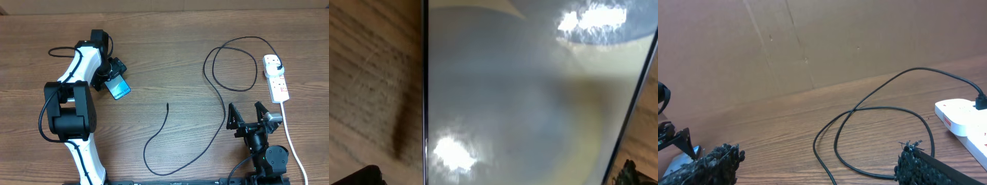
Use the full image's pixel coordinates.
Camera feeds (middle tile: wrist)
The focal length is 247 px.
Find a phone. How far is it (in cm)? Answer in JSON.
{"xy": [541, 92], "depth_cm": 9.0}
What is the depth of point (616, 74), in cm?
8.9
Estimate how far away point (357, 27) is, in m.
0.084
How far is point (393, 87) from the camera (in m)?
0.093
